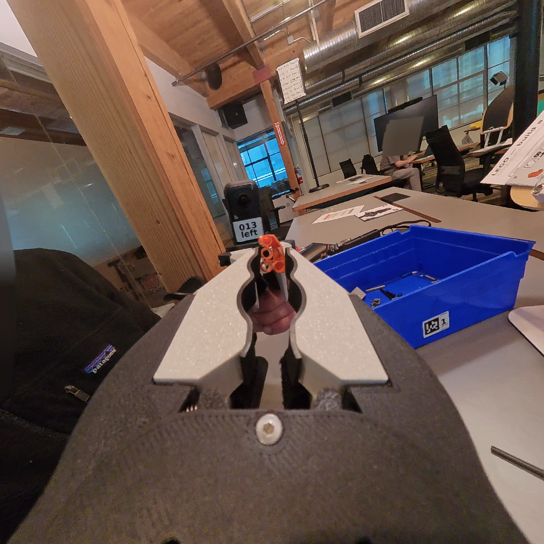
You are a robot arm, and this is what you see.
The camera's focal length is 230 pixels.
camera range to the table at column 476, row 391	252 mm
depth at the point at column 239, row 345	72 mm
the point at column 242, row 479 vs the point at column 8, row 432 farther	The point at column 8, row 432
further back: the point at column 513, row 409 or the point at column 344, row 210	The point at column 344, row 210
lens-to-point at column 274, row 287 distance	268 mm
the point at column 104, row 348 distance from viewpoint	306 mm
